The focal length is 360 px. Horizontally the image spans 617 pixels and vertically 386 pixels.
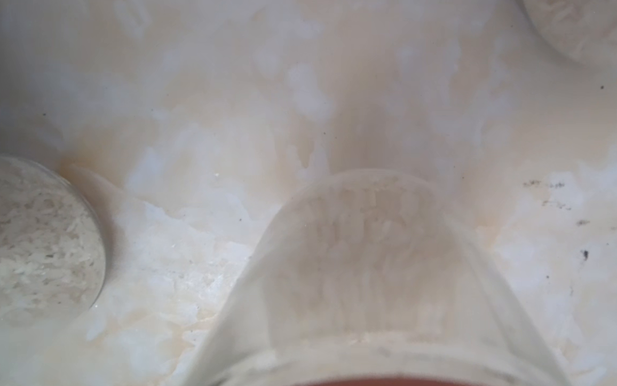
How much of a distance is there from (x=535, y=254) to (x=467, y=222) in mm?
40

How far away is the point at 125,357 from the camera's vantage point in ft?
0.731

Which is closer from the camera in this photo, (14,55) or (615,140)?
(615,140)

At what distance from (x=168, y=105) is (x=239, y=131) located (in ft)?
0.105

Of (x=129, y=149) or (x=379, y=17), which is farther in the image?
(x=129, y=149)

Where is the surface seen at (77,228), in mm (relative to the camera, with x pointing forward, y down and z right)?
(189, 17, -105)

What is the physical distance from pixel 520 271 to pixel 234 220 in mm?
148

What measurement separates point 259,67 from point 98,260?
0.118 metres

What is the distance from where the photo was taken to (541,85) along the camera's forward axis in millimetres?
144

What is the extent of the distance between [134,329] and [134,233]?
55 mm

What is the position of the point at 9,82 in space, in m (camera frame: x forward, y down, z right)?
(0.189, -0.044, -0.128)

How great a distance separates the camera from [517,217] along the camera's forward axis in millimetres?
160

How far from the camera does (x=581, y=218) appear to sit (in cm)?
15.4

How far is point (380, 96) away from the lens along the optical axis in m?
0.158

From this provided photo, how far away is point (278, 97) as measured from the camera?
16.7 cm

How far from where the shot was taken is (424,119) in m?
0.157

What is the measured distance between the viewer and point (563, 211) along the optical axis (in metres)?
0.155

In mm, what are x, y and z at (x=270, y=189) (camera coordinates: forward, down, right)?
(179, -1, -17)

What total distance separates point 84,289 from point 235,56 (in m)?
0.130

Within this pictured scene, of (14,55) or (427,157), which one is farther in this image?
(14,55)

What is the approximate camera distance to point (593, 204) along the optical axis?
0.151 meters
